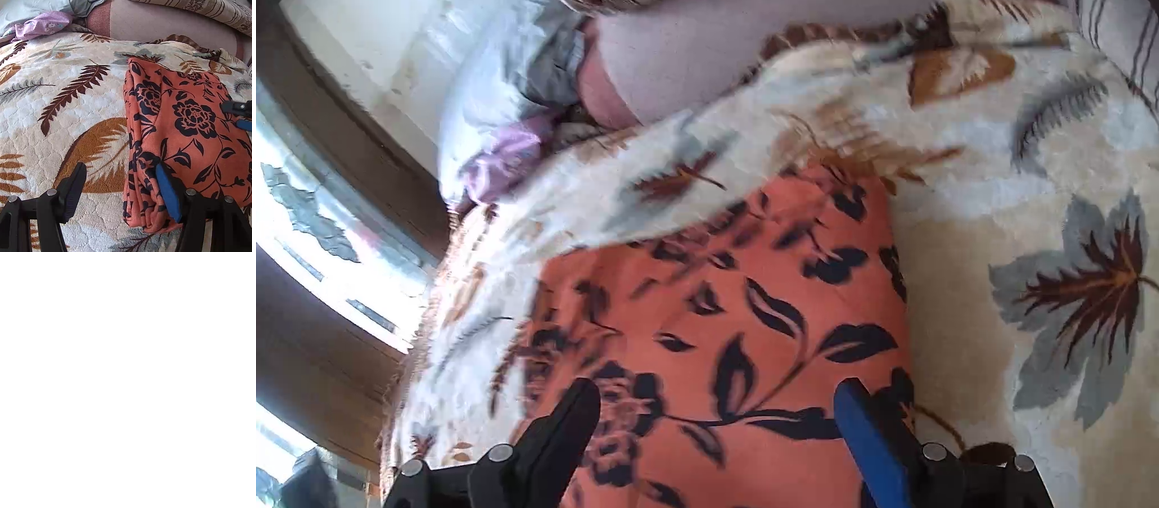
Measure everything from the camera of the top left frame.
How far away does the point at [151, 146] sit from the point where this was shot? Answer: Approx. 134 millimetres.
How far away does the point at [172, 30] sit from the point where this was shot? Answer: Approx. 430 millimetres.
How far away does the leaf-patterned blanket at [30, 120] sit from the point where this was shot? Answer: Approx. 196 millimetres.
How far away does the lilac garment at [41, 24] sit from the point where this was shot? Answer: Approx. 317 millimetres.
